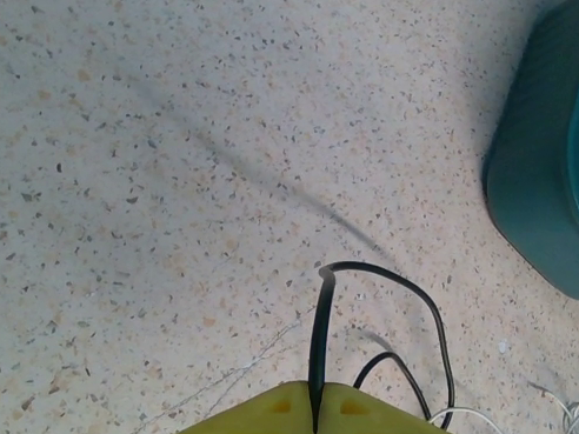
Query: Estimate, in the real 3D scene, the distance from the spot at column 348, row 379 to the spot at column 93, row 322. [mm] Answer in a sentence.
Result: It comes to 123 mm.
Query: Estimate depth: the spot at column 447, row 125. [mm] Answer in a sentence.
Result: Its depth is about 295 mm.
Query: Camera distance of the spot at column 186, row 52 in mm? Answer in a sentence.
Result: The spot at column 186, row 52 sits about 213 mm away.
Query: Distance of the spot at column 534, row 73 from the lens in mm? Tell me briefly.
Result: Looks like 316 mm.
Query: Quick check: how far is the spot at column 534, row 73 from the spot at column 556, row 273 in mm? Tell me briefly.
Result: Just about 139 mm.
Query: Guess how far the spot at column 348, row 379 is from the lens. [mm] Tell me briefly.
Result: 224 mm or so.
